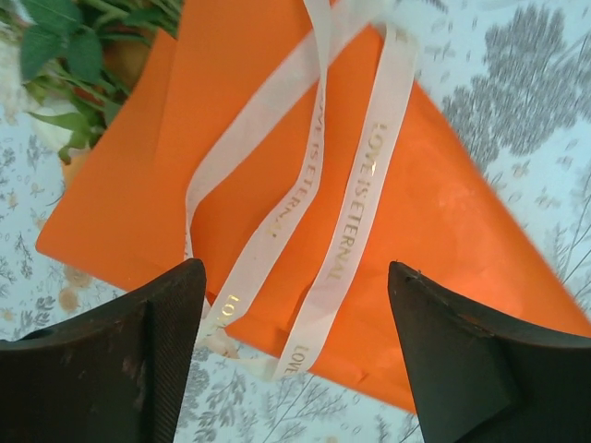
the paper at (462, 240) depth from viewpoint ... 24.2 centimetres
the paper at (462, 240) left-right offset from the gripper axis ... Right 11.2 centimetres
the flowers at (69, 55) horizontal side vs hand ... Left
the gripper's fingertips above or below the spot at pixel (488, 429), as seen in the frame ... Above
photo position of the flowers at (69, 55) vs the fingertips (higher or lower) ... Higher
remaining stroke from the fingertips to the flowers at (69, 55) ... 17.6 centimetres
